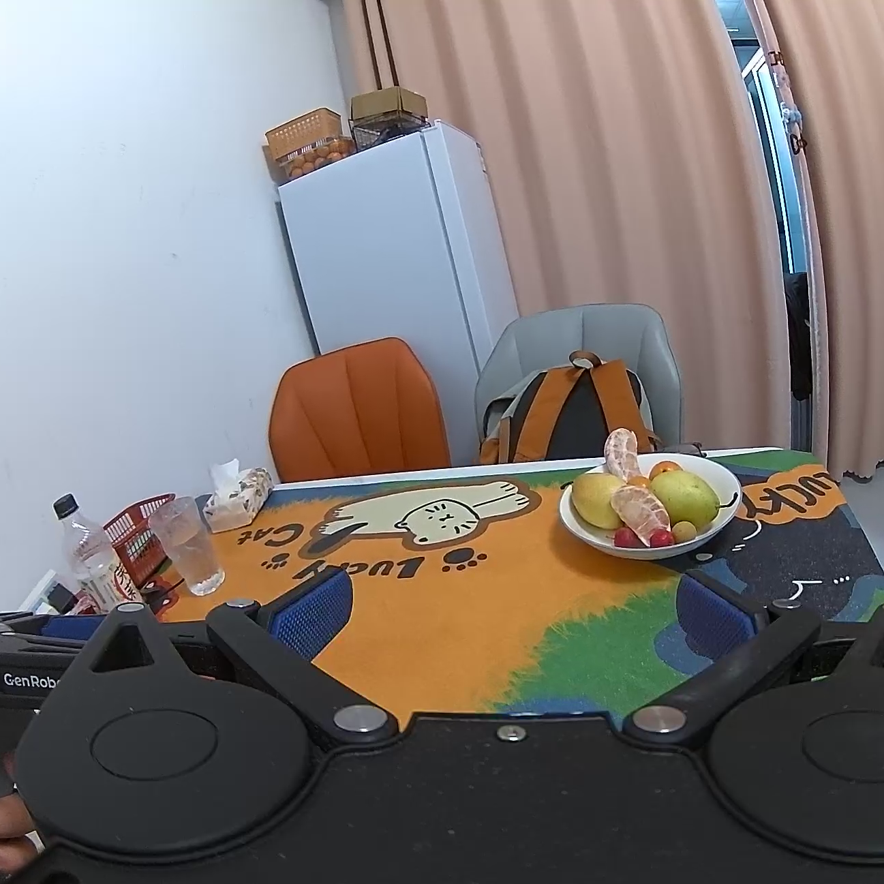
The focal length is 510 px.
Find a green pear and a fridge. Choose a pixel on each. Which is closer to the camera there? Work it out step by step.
Green pear: at (593, 490), depth ≈ 55.6 cm
Fridge: at (396, 244), depth ≈ 128.9 cm
Depths: 55.6 < 128.9
Closer to the camera: green pear
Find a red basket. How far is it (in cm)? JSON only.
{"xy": [139, 549], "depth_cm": 66.0}
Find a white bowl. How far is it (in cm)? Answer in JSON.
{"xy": [722, 481], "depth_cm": 55.6}
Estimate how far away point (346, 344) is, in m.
1.432
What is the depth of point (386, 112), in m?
1.168
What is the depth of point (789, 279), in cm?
161.6
